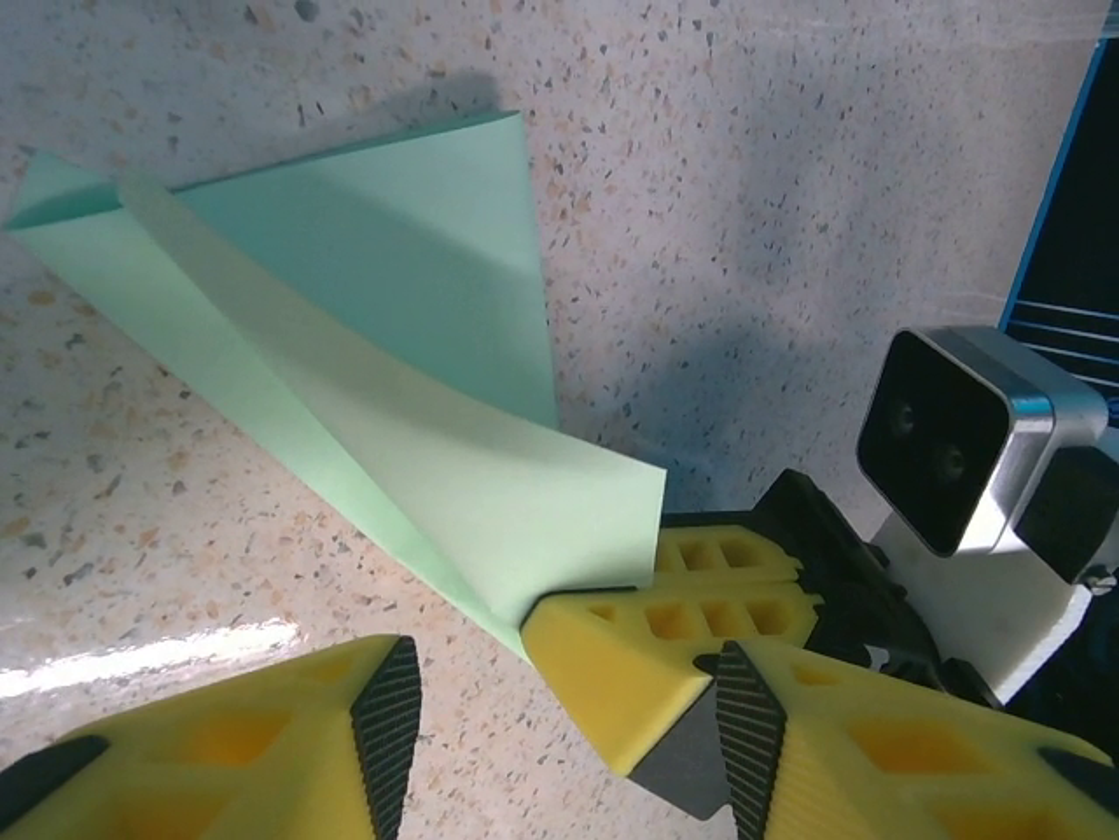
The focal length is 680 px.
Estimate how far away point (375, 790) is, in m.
0.075
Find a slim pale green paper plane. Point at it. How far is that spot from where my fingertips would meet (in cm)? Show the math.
Where the fingertips would meet: at (568, 669), depth ≈ 9.3 cm
Slim pale green paper plane: at (285, 287), depth ≈ 10.5 cm
Forward = object depth − fingertip depth = 10.5 − 9.3 = 1.2 cm
Right of the fingertips ≈ -4.4 cm
Down from the fingertips ≈ -5.5 cm
Distance = √(forward² + right² + down²) = √(1.2² + (-4.4)² + (-5.5)²) = 7.1 cm
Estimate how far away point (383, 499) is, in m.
0.134
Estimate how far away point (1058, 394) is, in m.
0.134
